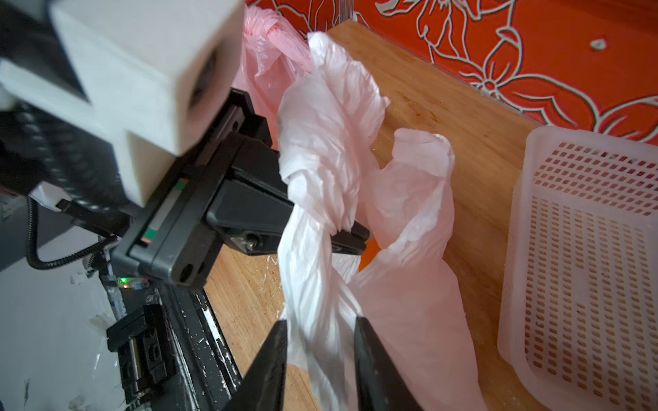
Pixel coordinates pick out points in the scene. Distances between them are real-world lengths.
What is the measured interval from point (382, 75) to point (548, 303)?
1.805 ft

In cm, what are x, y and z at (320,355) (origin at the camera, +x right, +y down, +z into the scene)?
(0.0, 6.0, 9.5)

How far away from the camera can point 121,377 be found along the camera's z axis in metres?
0.332

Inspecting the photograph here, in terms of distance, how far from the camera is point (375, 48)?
66.9 centimetres

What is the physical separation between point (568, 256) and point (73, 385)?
2.558ft

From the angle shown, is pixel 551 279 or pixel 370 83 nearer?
pixel 370 83

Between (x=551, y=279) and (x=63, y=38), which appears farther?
(x=551, y=279)

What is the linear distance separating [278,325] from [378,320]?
2.94 inches

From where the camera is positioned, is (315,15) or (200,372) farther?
(315,15)

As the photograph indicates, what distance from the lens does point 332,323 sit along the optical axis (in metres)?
0.096

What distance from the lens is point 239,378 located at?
0.330 metres

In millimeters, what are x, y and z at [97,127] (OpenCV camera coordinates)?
(-60, -18, 61)

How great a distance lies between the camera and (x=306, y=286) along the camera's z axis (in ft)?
0.317

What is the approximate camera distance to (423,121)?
0.520m

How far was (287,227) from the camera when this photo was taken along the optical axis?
0.102 meters

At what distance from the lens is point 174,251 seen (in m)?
0.098

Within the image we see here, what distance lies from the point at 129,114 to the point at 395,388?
9.5cm

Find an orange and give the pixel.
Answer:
(369,254)
